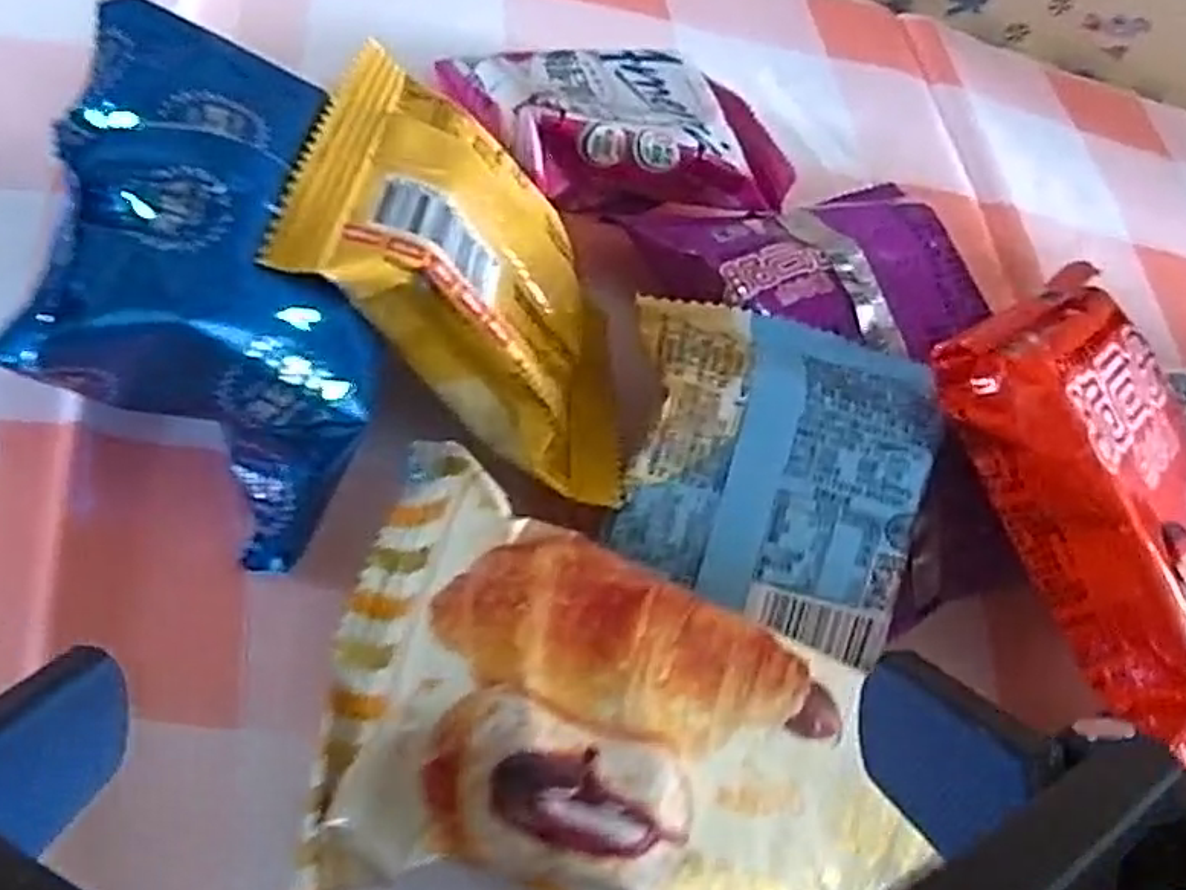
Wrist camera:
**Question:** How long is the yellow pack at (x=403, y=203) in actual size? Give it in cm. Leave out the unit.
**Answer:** 7.5

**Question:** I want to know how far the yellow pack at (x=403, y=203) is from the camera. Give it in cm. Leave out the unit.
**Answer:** 19.1

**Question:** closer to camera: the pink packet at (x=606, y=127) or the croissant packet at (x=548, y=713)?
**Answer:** croissant packet

